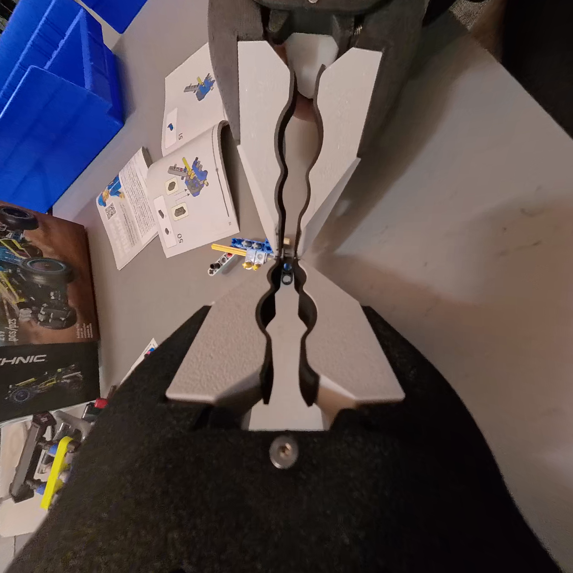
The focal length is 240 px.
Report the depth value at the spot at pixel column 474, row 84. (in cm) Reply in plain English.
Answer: The photo places the spot at pixel column 474, row 84 at a depth of 15.5 cm.
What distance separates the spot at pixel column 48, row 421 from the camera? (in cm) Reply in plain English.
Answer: The spot at pixel column 48, row 421 has a depth from the camera of 21.7 cm.
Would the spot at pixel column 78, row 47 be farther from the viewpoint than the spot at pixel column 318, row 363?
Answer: yes
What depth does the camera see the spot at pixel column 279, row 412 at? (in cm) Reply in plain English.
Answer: Relative to the camera, the spot at pixel column 279, row 412 sits at a depth of 18.4 cm.
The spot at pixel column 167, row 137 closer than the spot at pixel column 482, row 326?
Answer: no
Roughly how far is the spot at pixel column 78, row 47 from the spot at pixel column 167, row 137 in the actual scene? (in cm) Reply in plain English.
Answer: Taking depth into account, the spot at pixel column 78, row 47 and the spot at pixel column 167, row 137 are 31.1 cm apart.
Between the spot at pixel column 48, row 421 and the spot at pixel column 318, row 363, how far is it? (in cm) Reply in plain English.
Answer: Between the spot at pixel column 318, row 363 and the spot at pixel column 48, row 421, the distance is 28.4 cm.
